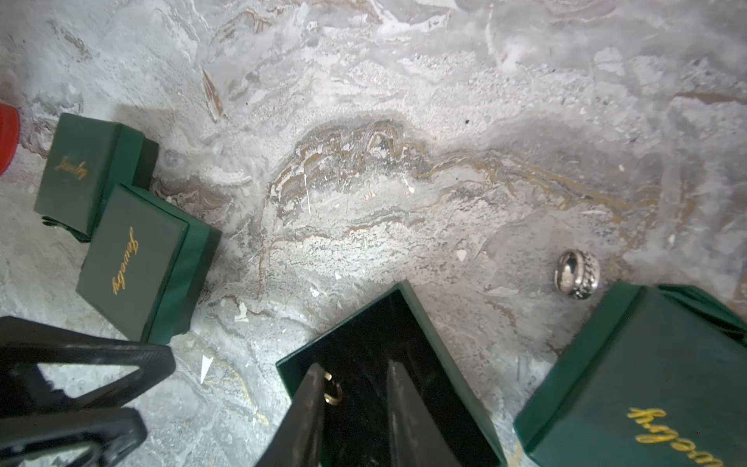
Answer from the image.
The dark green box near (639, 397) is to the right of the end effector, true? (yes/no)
Yes
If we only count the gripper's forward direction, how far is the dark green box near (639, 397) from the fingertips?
Around 0.008 m
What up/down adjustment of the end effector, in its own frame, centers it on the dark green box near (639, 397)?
Down 0.021 m
